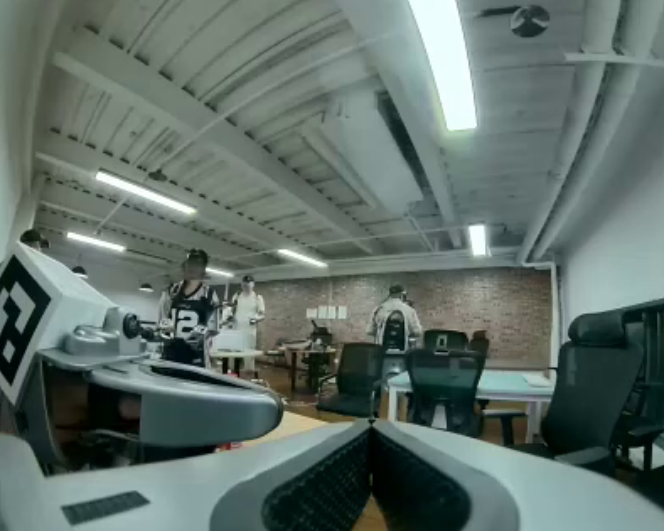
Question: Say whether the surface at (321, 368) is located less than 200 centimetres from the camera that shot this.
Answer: No

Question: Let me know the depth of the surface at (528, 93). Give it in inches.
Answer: Approximately 57.0 inches

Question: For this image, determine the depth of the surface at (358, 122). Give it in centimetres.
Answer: Approximately 180.9 centimetres

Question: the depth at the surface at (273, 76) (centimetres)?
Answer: Approximately 173.8 centimetres

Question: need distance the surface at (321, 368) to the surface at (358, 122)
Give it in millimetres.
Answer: Approximately 3178 millimetres

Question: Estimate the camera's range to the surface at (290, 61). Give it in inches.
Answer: Approximately 63.4 inches

